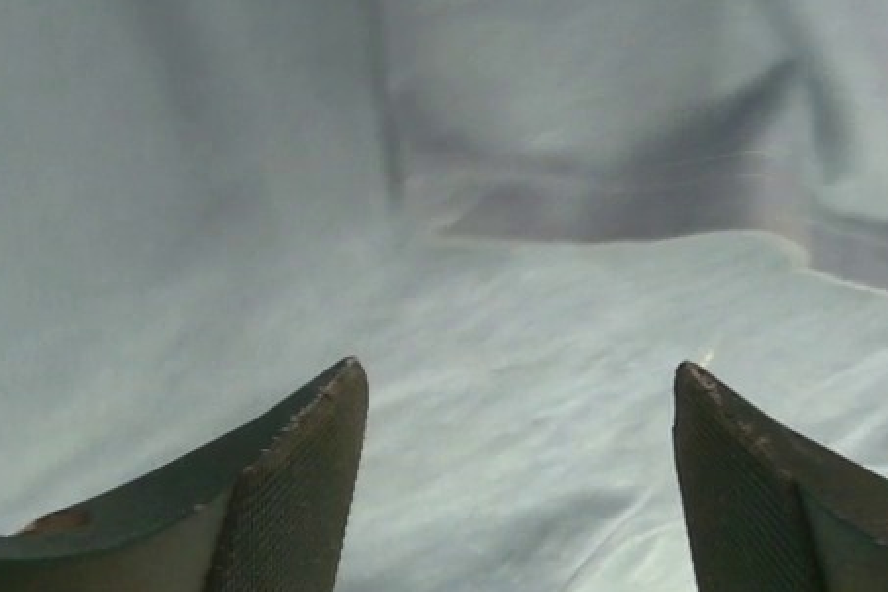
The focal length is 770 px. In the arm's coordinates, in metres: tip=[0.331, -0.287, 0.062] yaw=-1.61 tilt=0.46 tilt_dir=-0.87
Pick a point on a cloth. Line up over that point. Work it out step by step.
Cloth: pixel (428, 85)
Spot straight below the gripper: (454, 261)
Offset right in the image ≈ -0.004 m
Offset up in the image ≈ 0.045 m
Image right, in the arm's axes = (cos(yaw), sin(yaw)) = (cos(-1.61), sin(-1.61)) = (-0.039, -0.999)
Image up, in the arm's axes = (-sin(yaw), cos(yaw)) = (0.999, -0.039)
Move = offset right × image right + offset up × image up = -0.004 × (-0.039, -0.999) + 0.045 × (0.999, -0.039) = (0.045, 0.002) m
New position = tip + move = (0.331, -0.287) + (0.045, 0.002) = (0.376, -0.285) m
Distance to move = √(0.045² + 0.002²) = 0.045 m
Lined up to begin with (within 0.02 m)? 0.045 ≥ 0.02, so no
